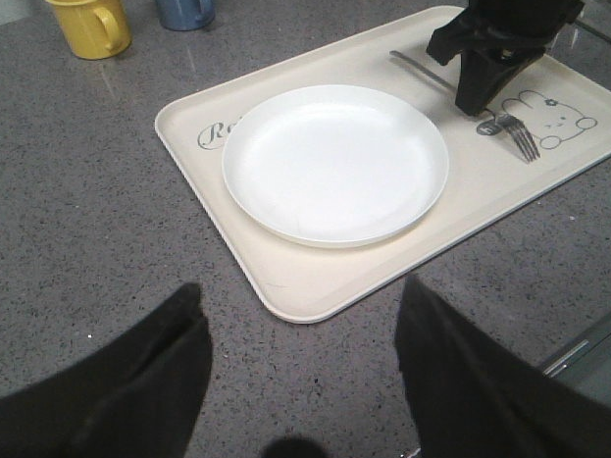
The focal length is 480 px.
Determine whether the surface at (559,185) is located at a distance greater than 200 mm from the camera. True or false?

true

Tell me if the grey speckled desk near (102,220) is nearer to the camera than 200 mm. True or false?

false

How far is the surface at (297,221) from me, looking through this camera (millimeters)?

roughly 367 mm

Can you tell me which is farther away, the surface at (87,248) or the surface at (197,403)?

the surface at (87,248)

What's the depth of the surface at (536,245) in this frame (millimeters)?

roughly 347 mm

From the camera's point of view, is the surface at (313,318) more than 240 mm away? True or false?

true

